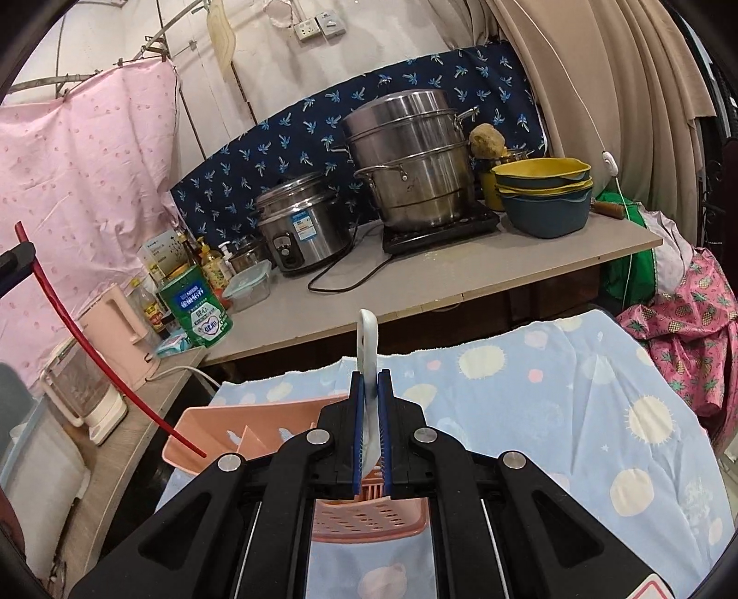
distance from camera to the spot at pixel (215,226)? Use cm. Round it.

104cm, roughly.

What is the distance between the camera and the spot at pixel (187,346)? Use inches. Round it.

The camera is 24in from the spot at pixel (187,346).

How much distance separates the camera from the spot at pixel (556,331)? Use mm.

Around 333mm.

